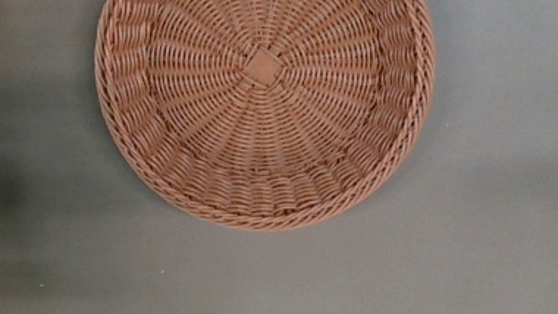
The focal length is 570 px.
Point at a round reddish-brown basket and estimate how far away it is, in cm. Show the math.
Position in the image: (266, 46)
Opposite edges: (96, 60), (433, 60)
Apparent span = 433 - 96 = 337 px
Real span ≈ 29.1 cm
Distance = focal length · real span / apparent span = 570 · 29.1 / 337 = 49.2 cm
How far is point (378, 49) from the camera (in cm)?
51.7
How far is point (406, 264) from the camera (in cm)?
59.3
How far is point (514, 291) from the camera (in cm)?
59.5
